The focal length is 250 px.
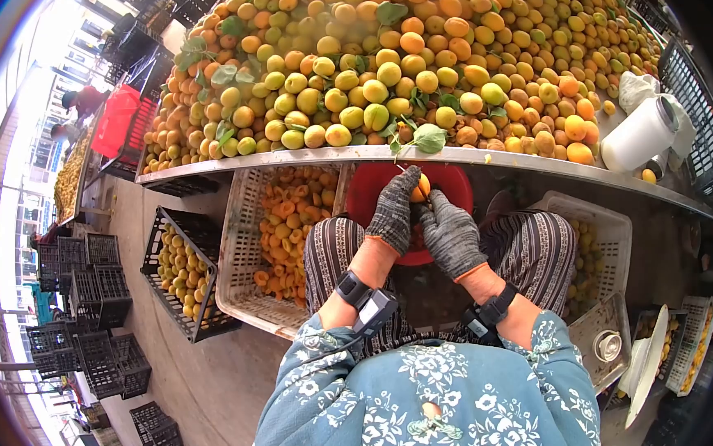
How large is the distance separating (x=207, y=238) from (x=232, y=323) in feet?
1.200

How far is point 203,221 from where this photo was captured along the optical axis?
103.6 cm

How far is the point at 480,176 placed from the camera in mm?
803

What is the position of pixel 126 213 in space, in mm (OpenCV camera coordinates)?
(-1750, -96, 1321)

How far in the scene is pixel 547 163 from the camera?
340 mm

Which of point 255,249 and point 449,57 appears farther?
point 255,249

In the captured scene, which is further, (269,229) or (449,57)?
(269,229)

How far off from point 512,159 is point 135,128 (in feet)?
3.729

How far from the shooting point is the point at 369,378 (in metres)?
0.275

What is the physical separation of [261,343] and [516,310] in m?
0.947

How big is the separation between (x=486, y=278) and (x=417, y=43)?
41.8 cm

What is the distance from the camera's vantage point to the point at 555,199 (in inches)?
19.10

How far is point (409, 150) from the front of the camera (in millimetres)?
400

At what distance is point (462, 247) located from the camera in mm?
319

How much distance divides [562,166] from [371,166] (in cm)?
43.8

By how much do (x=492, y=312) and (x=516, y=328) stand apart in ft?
0.148

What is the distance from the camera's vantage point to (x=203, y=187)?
3.378ft

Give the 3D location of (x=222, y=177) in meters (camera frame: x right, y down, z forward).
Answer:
(-0.591, -0.205, 0.999)

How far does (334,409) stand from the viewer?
0.194 metres

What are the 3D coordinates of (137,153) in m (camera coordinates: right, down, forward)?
(-0.756, -0.251, 0.604)
